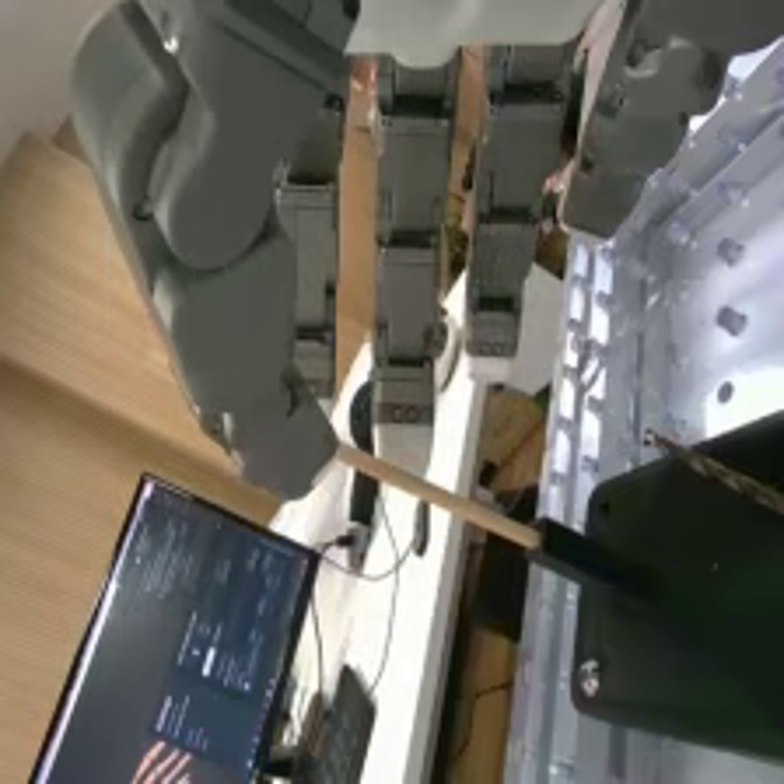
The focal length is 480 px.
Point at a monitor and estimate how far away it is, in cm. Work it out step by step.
Position in the image: (180, 666)
Endpoints: (90, 628), (280, 699)
Size in pixels = √((280 − 90)² + (699 − 628)²) = 203 px
Actual size ≈ 31.8 cm
Depth = focal length × actual size / size in pixels = 480 × 31.8 / 203 = 75.2 cm
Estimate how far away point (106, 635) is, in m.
0.77
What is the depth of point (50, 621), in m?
2.16
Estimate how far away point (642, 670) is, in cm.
15.6
